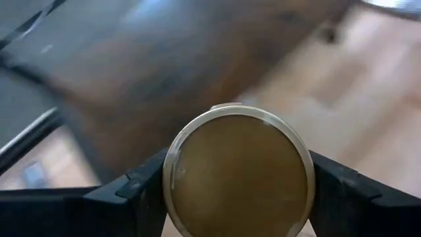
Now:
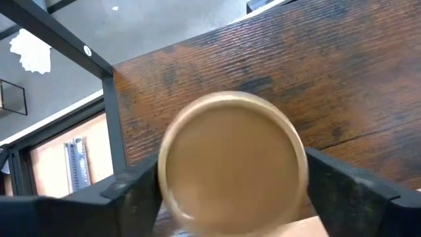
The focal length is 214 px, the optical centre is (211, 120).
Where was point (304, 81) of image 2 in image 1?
[185, 54]
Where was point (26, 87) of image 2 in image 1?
out of view
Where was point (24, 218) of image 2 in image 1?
on the gripper
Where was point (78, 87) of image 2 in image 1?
hidden
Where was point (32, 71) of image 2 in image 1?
out of view
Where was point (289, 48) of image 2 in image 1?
[169, 35]
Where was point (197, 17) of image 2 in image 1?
hidden
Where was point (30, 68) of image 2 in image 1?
out of view
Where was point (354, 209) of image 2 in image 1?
on the gripper
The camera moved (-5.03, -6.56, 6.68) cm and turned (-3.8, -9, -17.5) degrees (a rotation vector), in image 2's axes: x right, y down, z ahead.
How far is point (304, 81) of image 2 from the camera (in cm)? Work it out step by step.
Same point in image 1: (185, 54)
Lens distortion: small
With the camera's turn undone = (185, 54) rotated by (3.8, 9, 17.5) degrees = (242, 38)
Shift in x = 242 - 304 = -62 px
Pixels from centre = 242 - 211 = 31 px
Depth = (focal length × move right - pixels from centre × move ahead) / shift = (214 × (-5.03) - 31 × 6.68) / (-62) = (-1076.42 - 207.08) / (-62) = -1283.5 / (-62) = 20.7 cm
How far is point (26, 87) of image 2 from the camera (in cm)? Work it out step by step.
Same point in image 1: out of view, so can't triangulate
Estimated depth ≈ 142.4 cm
